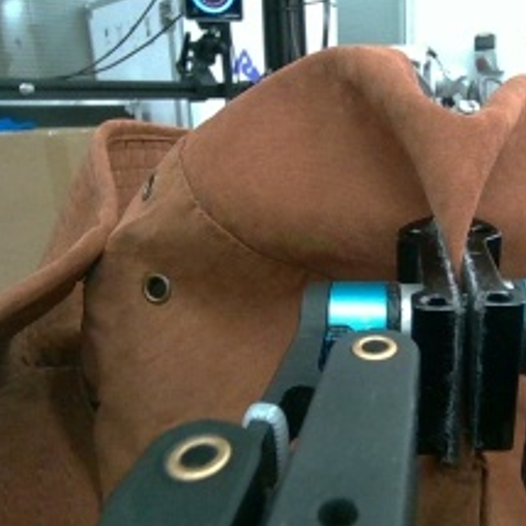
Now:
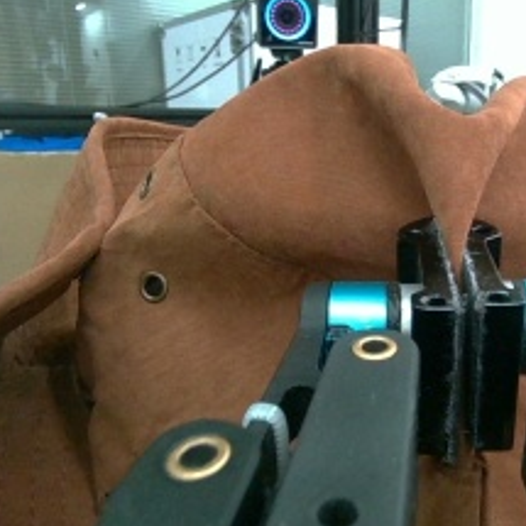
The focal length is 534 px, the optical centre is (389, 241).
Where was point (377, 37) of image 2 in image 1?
[303, 11]
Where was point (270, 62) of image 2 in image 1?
[198, 35]
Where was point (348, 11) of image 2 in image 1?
out of view
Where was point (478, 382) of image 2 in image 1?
on the gripper
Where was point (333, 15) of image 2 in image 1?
out of view
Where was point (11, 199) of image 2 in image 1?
out of view
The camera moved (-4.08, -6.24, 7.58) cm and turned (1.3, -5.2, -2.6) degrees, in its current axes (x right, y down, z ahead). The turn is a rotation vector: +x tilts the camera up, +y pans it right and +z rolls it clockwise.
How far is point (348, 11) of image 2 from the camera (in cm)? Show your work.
Match in image 1: out of view, so can't triangulate
Depth: about 128.6 cm
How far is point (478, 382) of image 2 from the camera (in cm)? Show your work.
Match in image 1: it moves with the camera, so can't triangulate
Depth: about 8.5 cm
